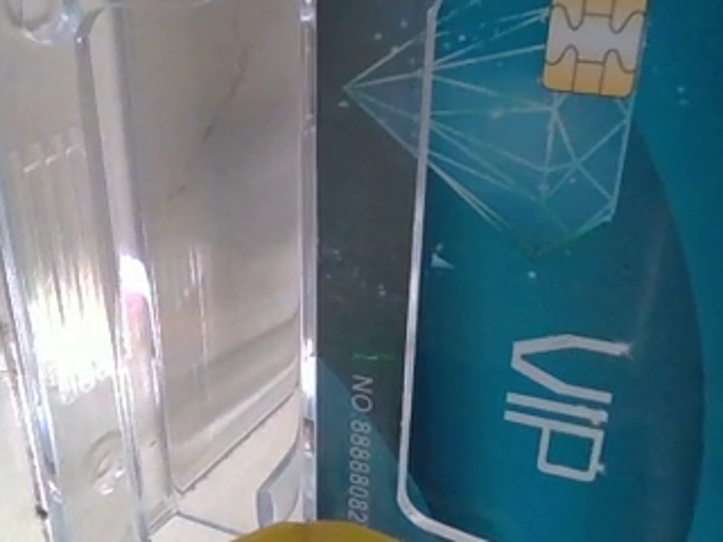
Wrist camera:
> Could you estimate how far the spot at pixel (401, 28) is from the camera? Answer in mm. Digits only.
89
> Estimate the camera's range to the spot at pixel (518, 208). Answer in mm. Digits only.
95
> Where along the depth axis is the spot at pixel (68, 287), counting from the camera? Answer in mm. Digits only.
104
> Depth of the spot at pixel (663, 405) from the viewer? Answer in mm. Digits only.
103
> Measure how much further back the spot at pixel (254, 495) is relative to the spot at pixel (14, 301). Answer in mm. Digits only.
62
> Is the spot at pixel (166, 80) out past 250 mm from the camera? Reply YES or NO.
NO
